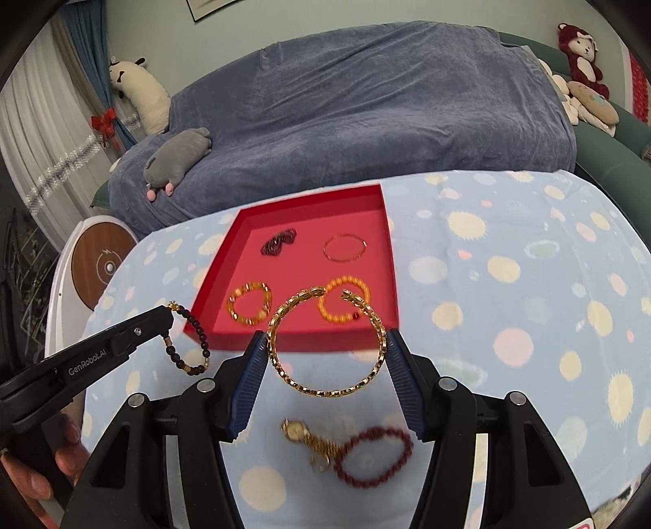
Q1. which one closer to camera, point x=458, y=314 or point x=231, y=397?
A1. Point x=231, y=397 is in front.

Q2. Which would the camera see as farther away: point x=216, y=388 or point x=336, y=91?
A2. Point x=336, y=91, I'd say.

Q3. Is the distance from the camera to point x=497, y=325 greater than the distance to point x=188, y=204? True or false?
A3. false

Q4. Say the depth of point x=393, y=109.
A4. Looks like 88.9cm.

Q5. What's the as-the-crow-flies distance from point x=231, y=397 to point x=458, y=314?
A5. About 24.1cm.

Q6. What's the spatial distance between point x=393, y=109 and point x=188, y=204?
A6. Best guess: 97.5cm.

